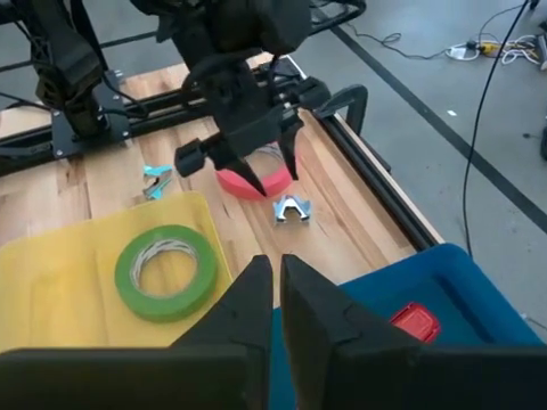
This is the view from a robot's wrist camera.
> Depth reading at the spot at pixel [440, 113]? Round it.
1.97 m
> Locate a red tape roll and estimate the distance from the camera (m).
[276, 183], 0.52 m
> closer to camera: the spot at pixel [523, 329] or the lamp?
I don't see any lamp in this image.
